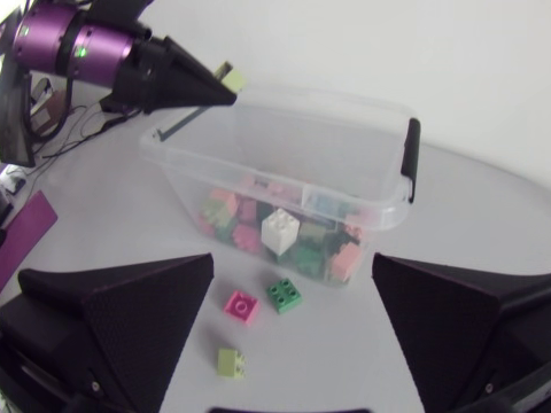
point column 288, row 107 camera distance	340 millimetres
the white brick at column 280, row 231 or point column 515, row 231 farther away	point column 515, row 231
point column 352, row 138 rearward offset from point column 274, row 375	79 millimetres
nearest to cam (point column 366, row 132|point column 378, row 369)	point column 378, row 369
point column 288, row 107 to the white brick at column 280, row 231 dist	179 millimetres
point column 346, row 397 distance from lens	214 millimetres
